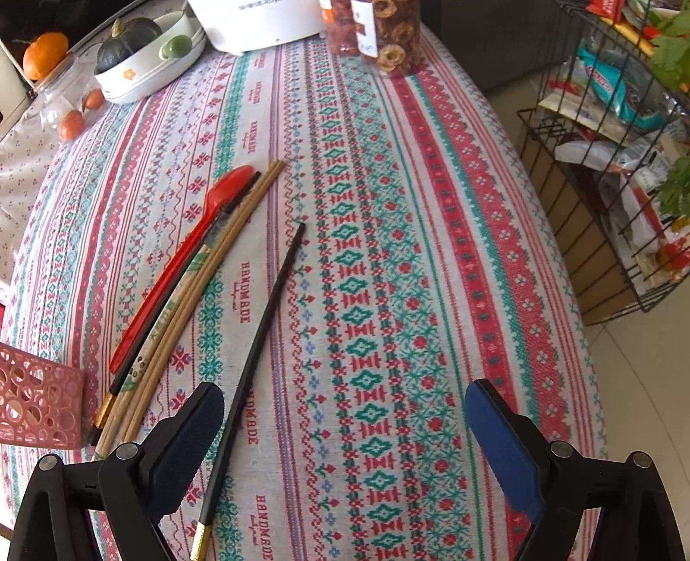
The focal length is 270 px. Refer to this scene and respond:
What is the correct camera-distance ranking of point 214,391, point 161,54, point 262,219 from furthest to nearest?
point 161,54, point 262,219, point 214,391

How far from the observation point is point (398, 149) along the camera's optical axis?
0.709ft

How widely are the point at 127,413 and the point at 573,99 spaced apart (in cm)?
53.2

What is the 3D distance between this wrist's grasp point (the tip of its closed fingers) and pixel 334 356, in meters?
0.042

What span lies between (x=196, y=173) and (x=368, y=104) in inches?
6.26

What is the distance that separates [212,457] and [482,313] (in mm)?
177

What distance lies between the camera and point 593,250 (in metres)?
0.310

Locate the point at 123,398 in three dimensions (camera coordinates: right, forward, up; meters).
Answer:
(-0.156, 0.173, -0.076)

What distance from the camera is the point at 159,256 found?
0.706 feet

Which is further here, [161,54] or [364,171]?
[161,54]

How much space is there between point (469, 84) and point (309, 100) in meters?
0.153

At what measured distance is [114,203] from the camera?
24.8 centimetres

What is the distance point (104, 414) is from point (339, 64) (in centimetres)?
37.9

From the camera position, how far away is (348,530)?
13.1 centimetres

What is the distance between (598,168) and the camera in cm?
25.5

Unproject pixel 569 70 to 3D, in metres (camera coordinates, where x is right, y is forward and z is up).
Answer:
(0.273, 0.244, 0.268)

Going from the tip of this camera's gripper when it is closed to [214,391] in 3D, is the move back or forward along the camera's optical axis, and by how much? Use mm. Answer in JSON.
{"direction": "back", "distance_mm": 26}

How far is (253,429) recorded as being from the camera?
0.531 ft

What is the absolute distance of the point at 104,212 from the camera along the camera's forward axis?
0.811 feet

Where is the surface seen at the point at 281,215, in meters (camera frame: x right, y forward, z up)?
(-0.044, 0.210, 0.051)

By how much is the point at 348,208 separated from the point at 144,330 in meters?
0.166

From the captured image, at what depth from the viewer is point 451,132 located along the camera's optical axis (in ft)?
0.705

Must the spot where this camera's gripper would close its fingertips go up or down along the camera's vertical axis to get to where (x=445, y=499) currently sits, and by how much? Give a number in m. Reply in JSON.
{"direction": "down", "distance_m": 0.070}

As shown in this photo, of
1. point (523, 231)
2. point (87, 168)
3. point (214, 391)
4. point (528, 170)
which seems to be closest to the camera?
point (214, 391)

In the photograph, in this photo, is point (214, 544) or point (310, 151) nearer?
point (214, 544)

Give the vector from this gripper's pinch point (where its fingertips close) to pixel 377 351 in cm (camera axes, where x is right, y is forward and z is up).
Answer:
(1.6, 4.0, 0.4)

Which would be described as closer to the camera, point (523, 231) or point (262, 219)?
point (523, 231)
